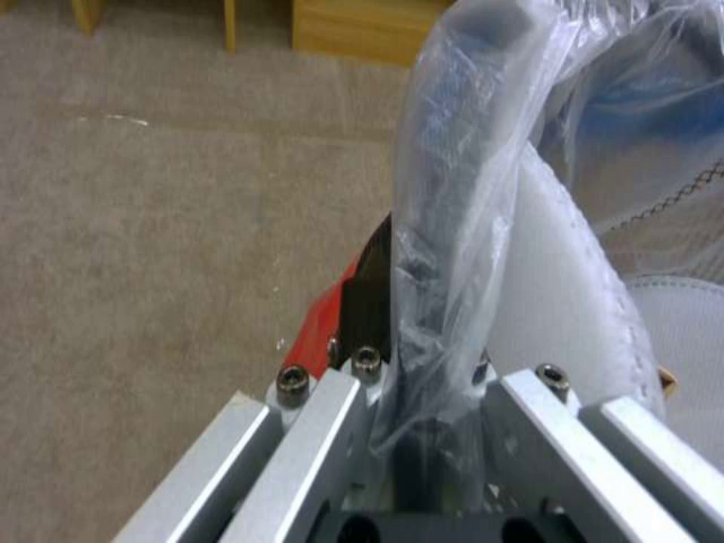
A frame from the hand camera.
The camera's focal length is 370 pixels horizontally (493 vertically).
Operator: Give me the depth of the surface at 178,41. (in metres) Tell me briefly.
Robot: 0.921 meters, roughly.
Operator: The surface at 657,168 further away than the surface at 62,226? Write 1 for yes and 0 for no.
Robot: 0
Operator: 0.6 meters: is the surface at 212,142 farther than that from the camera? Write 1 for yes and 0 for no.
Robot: 1
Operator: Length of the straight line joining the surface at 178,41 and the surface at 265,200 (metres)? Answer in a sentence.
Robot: That's roughly 0.468 meters.
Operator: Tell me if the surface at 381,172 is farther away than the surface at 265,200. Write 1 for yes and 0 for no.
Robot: 1
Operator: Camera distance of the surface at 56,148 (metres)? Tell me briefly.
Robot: Approximately 0.677 meters.
